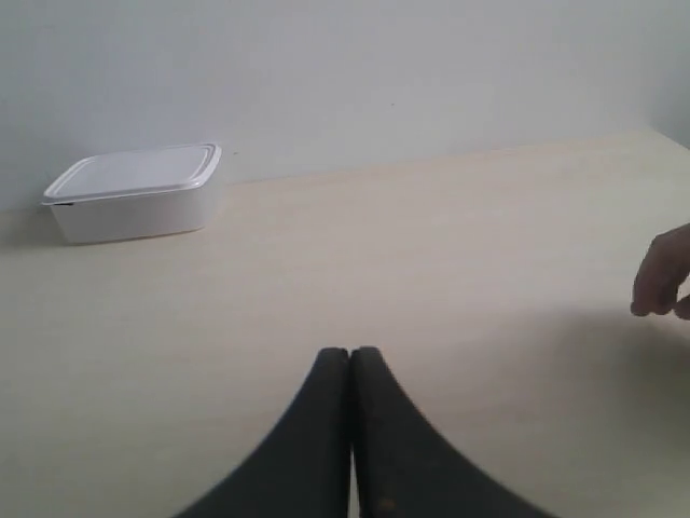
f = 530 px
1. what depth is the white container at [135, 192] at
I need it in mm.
582
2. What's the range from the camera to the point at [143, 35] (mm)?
617
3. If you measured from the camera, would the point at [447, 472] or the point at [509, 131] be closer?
point at [447, 472]
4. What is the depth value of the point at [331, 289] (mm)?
483
